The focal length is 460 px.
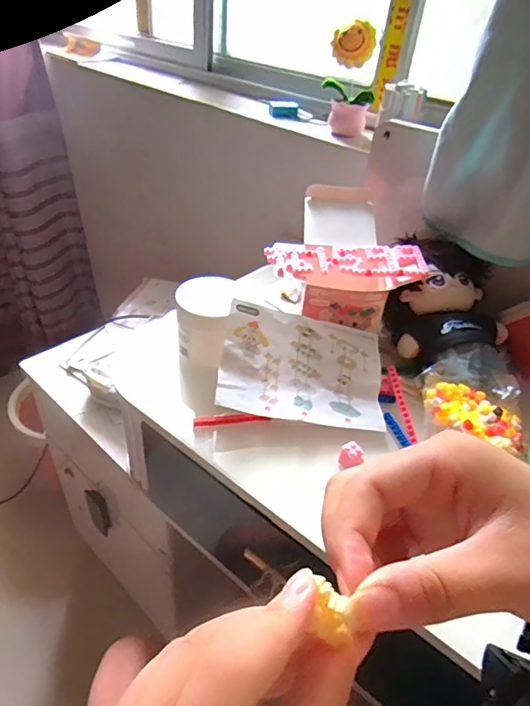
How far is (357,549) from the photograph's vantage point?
162mm

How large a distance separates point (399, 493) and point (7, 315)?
1427 mm

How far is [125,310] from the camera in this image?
2.877 feet

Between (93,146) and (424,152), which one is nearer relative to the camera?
(424,152)

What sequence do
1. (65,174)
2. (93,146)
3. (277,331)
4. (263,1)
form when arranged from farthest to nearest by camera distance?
(65,174), (93,146), (263,1), (277,331)

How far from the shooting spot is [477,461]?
17.6 centimetres

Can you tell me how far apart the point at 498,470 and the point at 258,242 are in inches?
32.11

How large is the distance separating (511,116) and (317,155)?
0.322m

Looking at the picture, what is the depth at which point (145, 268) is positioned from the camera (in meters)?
1.169

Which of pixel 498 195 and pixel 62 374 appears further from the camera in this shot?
pixel 62 374

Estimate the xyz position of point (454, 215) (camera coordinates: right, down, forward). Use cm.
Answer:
(22.4, -16.2, 54.8)

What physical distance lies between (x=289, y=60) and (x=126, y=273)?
2.166 ft

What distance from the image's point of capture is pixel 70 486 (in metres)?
0.878

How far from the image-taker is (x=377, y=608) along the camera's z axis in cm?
14.7

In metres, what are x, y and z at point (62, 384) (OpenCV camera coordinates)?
(-0.315, 0.049, 0.716)

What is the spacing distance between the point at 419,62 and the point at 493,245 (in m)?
0.917

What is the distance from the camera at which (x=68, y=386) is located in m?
0.715

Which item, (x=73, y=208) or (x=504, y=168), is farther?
(x=73, y=208)

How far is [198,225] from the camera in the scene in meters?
1.007

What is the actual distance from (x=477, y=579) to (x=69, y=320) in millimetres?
1398

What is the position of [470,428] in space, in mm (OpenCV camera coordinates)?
(176, 64, 395)

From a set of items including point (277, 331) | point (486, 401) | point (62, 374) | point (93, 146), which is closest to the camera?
point (486, 401)

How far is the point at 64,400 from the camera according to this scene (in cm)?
69.3
